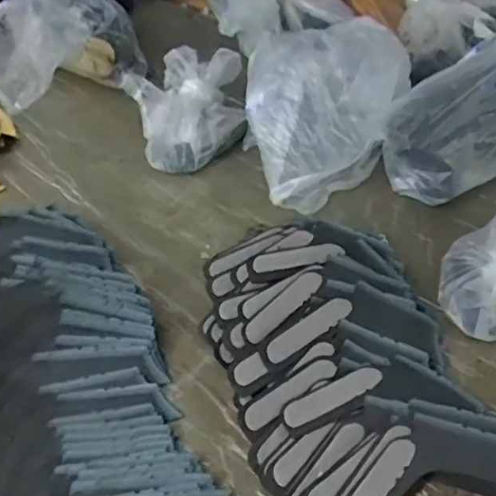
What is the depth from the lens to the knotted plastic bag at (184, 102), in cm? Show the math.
Edges: (184, 45), (184, 173)
Actual span parallel to the image plane ≈ 15.6 cm
Apparent span = 173 − 45 = 128 px
Focal length ≈ 580 px
Depth = focal length × actual span / apparent span = 580 × 15.6 / 128 = 70.7 cm
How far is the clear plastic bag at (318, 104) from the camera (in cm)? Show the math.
Edges: (310, 28), (309, 214)
Actual span parallel to the image plane ≈ 21.3 cm
Apparent span = √((310 − 309)² + (214 − 28)²) = 186 px
Depth = focal length × actual span / apparent span = 580 × 21.3 / 186 = 66.4 cm
